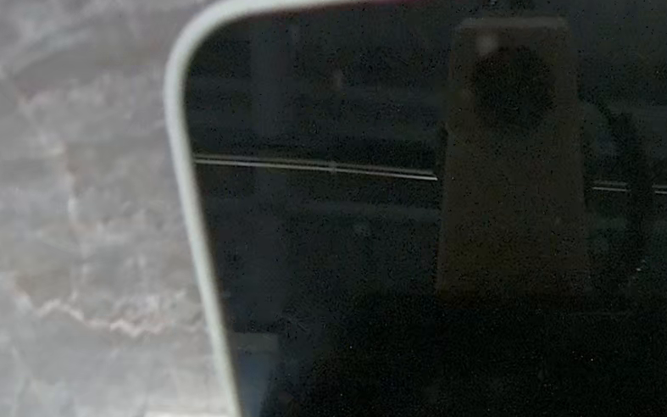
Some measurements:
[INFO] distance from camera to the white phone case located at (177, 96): 4in
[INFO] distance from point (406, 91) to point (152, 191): 2in
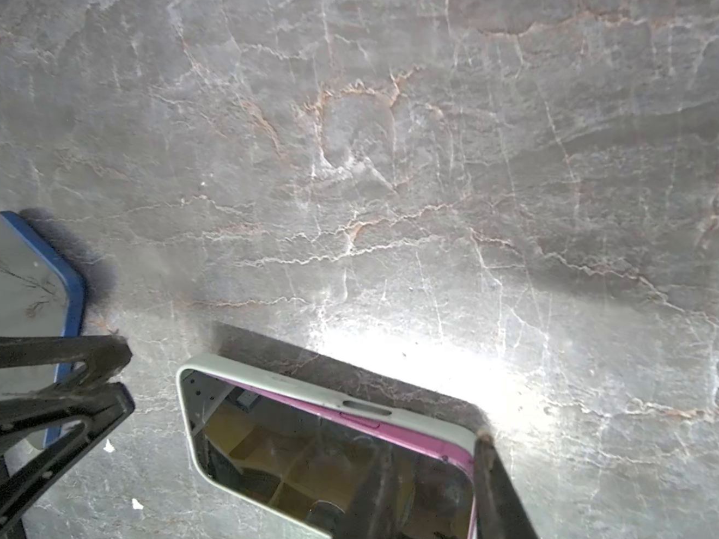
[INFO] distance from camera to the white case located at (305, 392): 7in
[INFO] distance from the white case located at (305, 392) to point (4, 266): 8in
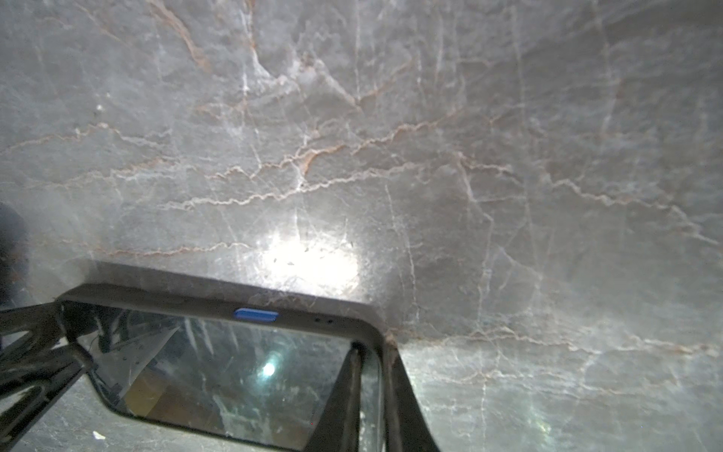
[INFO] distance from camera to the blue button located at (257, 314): 4in
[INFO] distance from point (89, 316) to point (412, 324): 6in
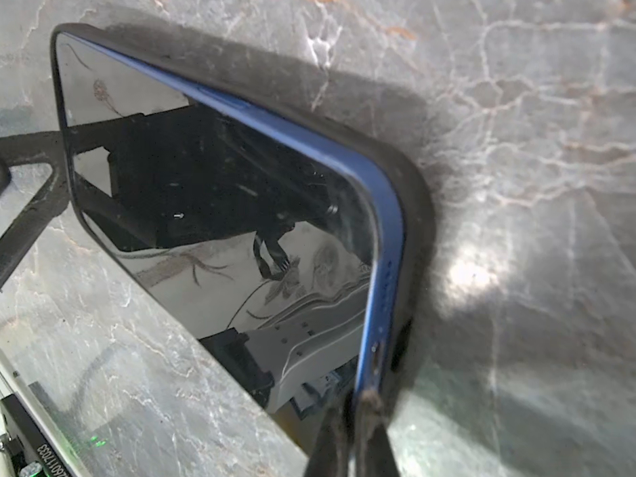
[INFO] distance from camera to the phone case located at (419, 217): 4in
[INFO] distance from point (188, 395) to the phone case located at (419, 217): 5in
